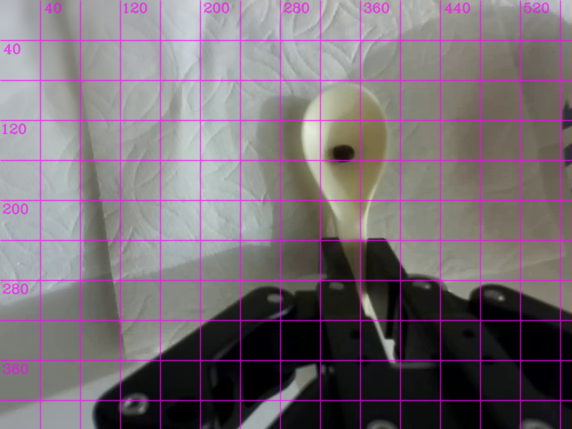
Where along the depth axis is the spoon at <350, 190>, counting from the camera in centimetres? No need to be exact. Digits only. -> 17
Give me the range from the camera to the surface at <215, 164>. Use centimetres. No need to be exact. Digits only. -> 18
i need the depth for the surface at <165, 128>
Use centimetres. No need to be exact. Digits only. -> 18
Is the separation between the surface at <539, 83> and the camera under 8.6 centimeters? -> no
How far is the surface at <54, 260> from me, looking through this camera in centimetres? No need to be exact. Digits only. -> 17
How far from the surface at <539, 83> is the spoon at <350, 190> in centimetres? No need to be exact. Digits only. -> 10
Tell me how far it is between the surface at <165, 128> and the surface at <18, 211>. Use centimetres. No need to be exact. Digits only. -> 7
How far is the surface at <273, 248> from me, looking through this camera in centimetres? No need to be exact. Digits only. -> 18
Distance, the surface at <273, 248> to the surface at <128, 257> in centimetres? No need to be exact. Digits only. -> 6
